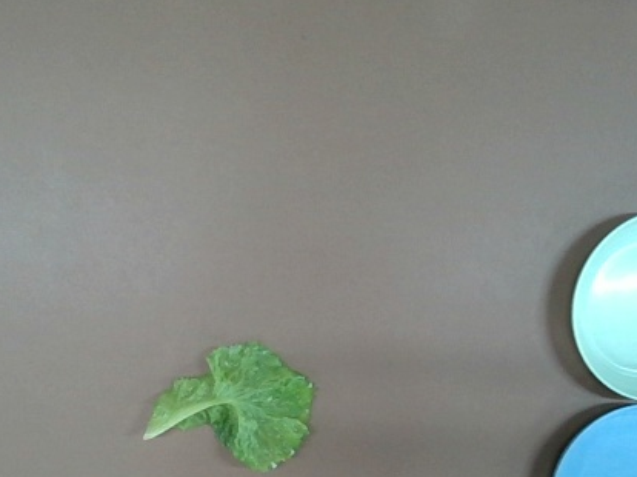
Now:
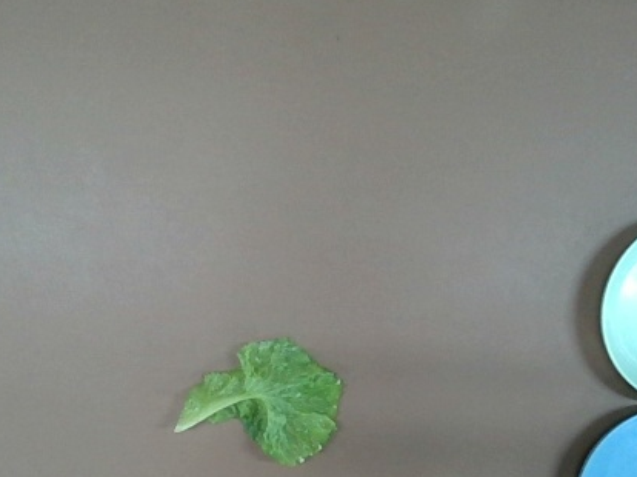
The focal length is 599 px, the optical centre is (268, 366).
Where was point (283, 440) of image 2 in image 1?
[255, 446]
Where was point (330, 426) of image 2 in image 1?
[302, 431]
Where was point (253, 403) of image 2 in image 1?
[223, 409]
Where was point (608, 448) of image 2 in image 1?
[581, 446]
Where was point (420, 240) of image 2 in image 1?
[390, 241]
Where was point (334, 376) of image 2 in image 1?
[305, 379]
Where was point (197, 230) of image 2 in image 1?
[163, 232]
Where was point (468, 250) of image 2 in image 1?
[438, 249]
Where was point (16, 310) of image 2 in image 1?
out of view
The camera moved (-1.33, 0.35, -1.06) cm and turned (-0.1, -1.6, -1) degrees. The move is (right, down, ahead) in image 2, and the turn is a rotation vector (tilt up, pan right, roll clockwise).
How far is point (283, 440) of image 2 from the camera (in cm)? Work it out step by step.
In image 1: (255, 446)
Lens distortion: small
Without the rotation = (255, 446) rotated by (0.1, 1.6, 1) degrees = (270, 445)
Shift in x = 270 - 283 = -13 px
Pixels from centre = 270 - 268 = 2 px
Depth = (focal length * move right - pixels from centre * move ahead) / shift = (599 * (-1.33) - 2 * (-1.06)) / (-13) = (-796.67 - (-2.12)) / (-13) = -794.55 / (-13) = 61.1 cm
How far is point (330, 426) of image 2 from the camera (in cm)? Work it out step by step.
In image 1: (302, 431)
Lens distortion: small
Without the rotation = (302, 431) rotated by (0.1, 1.6, 1) degrees = (318, 431)
Shift in x = 318 - 330 = -12 px
Pixels from centre = 318 - 268 = 50 px
Depth = (focal length * move right - pixels from centre * move ahead) / shift = (599 * (-1.33) - 50 * (-1.06)) / (-12) = (-796.67 - (-53)) / (-12) = -743.67 / (-12) = 62.0 cm
